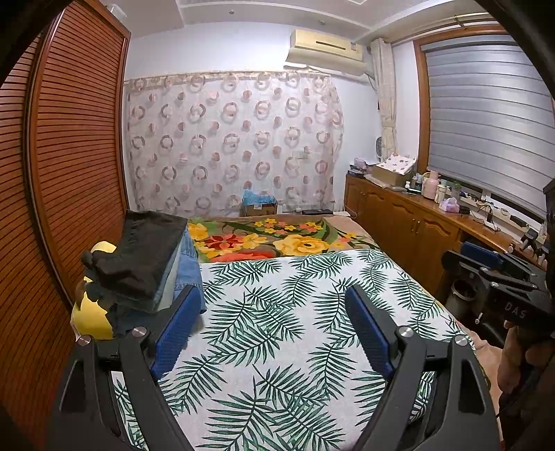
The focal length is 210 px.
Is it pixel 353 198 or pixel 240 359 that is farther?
pixel 353 198

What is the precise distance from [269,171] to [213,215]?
740 millimetres

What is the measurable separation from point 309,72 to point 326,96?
332 mm

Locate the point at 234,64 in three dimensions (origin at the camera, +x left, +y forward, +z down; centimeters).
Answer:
(37.9, 161.9, -167.0)

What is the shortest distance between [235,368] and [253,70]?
2300 millimetres

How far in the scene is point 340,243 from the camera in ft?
4.086

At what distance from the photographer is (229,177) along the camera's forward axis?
208.1cm

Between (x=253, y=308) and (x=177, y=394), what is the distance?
219mm

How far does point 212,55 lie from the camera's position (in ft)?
5.018

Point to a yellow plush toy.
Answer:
[94, 312]

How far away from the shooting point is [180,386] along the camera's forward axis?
0.227m

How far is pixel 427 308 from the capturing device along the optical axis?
1.201ft

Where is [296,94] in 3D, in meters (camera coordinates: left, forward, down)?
(-0.247, 1.850, -1.412)

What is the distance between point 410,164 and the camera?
1612 millimetres

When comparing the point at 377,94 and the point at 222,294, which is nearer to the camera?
the point at 222,294

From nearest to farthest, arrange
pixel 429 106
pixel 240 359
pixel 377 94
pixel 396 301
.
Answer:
pixel 240 359 < pixel 396 301 < pixel 429 106 < pixel 377 94

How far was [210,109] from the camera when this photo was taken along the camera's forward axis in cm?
177.0

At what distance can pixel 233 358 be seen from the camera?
287 mm
